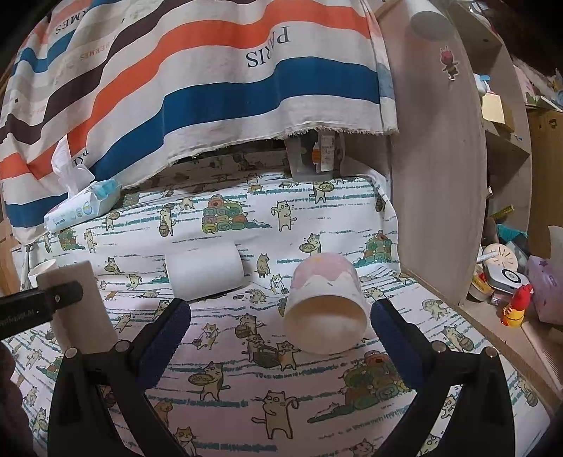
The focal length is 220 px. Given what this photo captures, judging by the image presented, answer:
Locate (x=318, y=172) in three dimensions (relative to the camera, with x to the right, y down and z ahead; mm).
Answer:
(61, -105, 338)

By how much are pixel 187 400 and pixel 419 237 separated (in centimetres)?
38.1

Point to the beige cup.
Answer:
(81, 306)

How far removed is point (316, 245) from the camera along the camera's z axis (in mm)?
377

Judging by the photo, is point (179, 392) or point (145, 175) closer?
point (179, 392)

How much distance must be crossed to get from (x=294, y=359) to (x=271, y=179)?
0.317 m

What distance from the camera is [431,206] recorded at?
0.265m

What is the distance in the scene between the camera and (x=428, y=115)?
0.223 m

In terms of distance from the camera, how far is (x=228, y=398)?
0.149m

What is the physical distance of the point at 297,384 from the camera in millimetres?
167

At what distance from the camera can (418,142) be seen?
0.857ft

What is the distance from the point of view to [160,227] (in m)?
0.323

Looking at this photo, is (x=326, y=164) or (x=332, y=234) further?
(x=332, y=234)

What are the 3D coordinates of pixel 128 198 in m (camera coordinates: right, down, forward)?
(-0.351, -0.089, 0.400)

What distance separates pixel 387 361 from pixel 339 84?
35.1cm

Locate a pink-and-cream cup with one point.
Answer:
(326, 302)

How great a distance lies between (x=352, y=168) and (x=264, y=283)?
0.901 feet

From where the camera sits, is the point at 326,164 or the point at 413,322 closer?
the point at 413,322

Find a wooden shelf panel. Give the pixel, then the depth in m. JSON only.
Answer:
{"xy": [440, 158], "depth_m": 0.227}

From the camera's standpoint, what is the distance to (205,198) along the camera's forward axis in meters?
0.332
